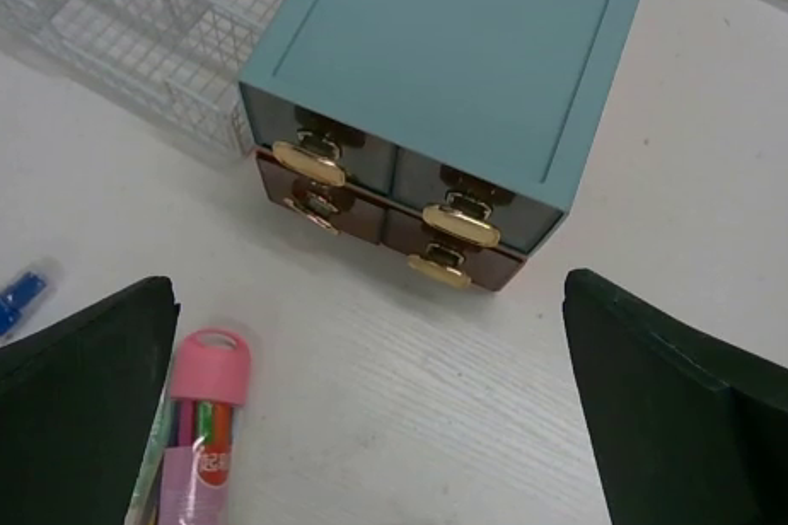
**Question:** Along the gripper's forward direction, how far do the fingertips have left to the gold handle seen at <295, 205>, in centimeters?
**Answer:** 18.8

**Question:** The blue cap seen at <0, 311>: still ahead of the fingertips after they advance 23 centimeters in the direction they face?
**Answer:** No.

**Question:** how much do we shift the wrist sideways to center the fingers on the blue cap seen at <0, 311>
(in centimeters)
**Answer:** 21.9 left

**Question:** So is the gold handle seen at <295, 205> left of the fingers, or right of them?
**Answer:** left

